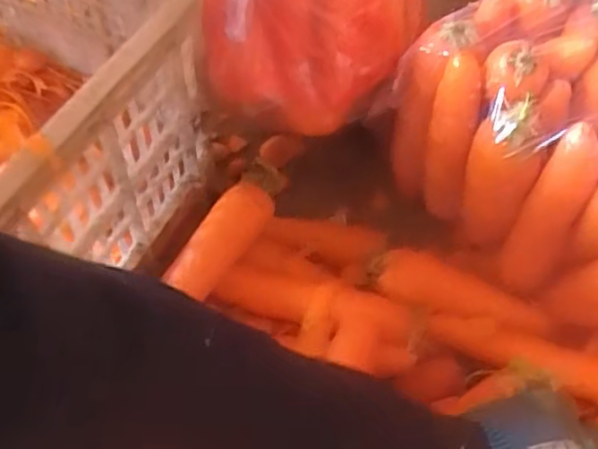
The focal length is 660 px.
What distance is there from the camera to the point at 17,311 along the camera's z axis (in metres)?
0.225

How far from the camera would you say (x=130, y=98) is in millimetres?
459

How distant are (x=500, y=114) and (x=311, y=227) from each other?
0.256m

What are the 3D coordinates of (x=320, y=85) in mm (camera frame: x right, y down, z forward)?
(18, -121, 566)

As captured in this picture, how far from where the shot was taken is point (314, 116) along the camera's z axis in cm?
58.2

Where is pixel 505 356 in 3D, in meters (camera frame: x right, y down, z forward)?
(0.181, 0.114, 0.588)

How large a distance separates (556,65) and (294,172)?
32.5 cm

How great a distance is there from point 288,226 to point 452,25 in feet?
0.873

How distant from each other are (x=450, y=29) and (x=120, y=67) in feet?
0.834

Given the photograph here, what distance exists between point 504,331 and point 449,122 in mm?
205

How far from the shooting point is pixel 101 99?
41.7 centimetres

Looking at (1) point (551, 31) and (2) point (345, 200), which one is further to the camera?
(2) point (345, 200)

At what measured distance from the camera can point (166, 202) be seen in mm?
596

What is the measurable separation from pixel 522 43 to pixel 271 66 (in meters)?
0.195

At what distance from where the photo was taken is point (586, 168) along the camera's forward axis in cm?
45.7

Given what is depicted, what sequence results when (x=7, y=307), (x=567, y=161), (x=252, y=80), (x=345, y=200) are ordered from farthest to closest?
(x=345, y=200) → (x=252, y=80) → (x=567, y=161) → (x=7, y=307)

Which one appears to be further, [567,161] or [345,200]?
[345,200]

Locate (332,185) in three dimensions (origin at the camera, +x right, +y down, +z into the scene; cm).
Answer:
(3.7, -4.4, 72.7)

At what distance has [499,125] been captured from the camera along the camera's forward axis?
18.67 inches

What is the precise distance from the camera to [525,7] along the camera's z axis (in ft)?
1.657

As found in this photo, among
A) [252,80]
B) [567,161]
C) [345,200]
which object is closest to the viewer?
[567,161]

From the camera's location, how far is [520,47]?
1.557 feet
